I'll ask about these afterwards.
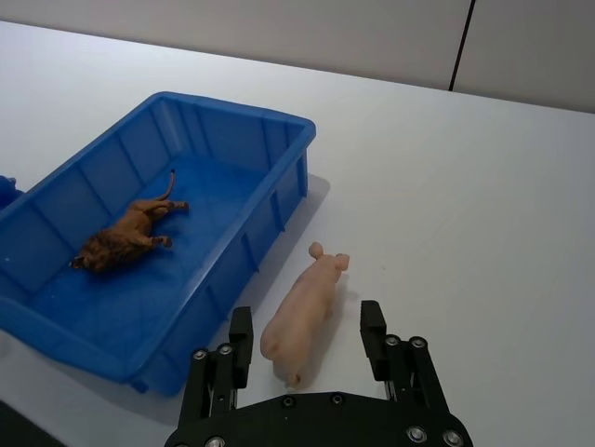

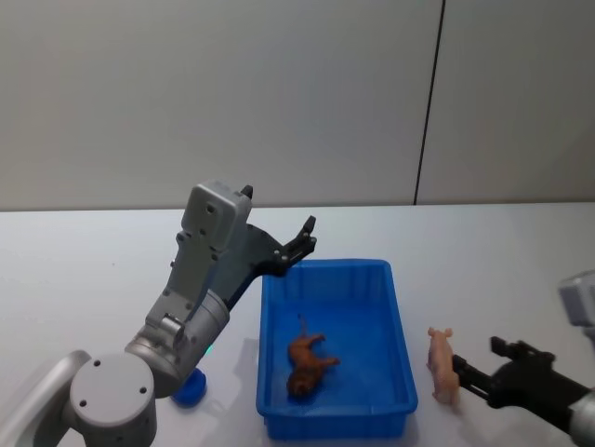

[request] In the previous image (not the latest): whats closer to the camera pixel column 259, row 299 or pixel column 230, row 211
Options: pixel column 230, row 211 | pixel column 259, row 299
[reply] pixel column 259, row 299
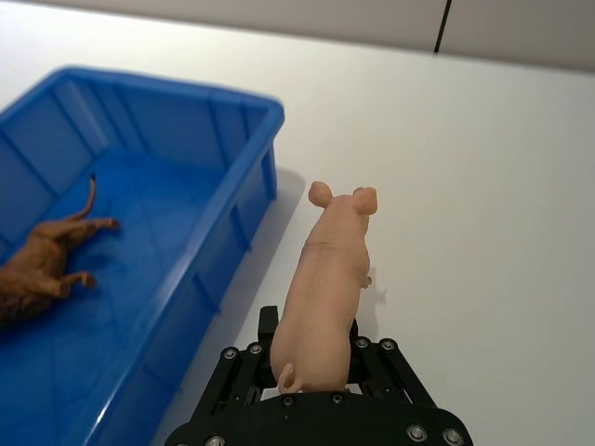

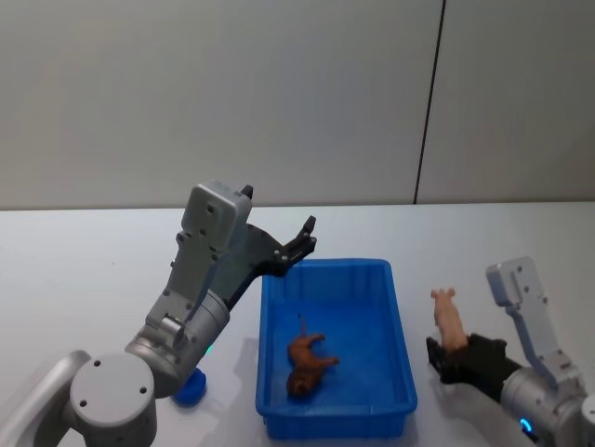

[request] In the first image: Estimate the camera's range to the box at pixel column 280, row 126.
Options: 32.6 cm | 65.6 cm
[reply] 32.6 cm
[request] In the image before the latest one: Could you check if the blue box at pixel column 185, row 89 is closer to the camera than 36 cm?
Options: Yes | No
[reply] Yes
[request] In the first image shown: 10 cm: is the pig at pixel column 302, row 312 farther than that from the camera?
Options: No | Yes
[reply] Yes
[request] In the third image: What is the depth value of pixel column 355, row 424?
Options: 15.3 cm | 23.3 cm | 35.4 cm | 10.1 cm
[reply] 10.1 cm
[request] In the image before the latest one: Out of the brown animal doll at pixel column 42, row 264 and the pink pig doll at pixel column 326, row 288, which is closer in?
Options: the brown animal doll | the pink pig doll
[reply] the pink pig doll
